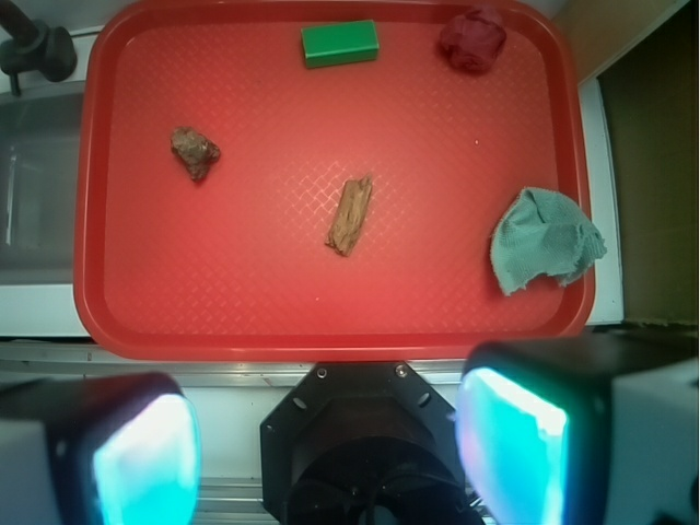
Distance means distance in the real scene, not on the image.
- distance point column 228, row 191 to point column 531, row 166: 25.4 cm
- the red paper seen at column 473, row 41 depth estimate: 27.0 cm
- the nearby green block seen at column 340, row 45 depth estimate: 29.1 cm
- point column 228, row 191 depth: 29.1 cm
- point column 200, row 245 depth (from camera): 28.8 cm
- point column 531, row 166 depth from viewpoint: 29.8 cm
